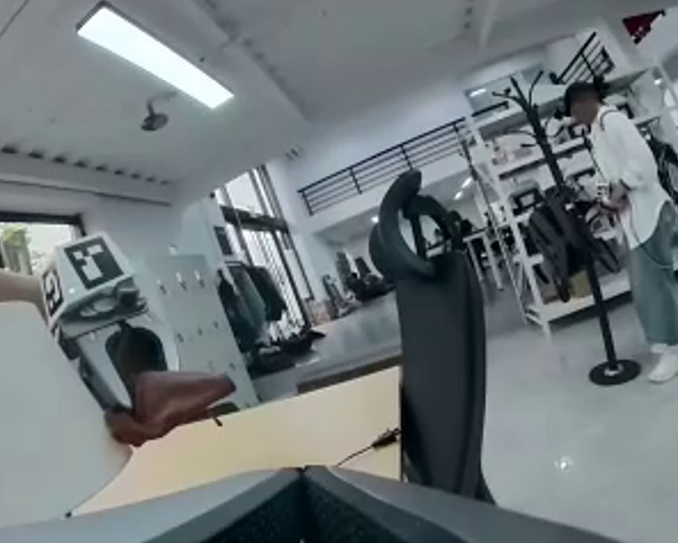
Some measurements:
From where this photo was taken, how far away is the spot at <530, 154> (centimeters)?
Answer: 253.0 centimeters.
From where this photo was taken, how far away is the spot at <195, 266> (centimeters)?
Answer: 315.5 centimeters.
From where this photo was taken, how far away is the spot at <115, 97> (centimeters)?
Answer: 203.7 centimeters.
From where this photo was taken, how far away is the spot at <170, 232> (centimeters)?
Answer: 360.3 centimeters.
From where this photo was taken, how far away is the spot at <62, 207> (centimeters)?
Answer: 247.4 centimeters.
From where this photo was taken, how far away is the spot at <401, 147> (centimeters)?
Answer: 490.0 centimeters.
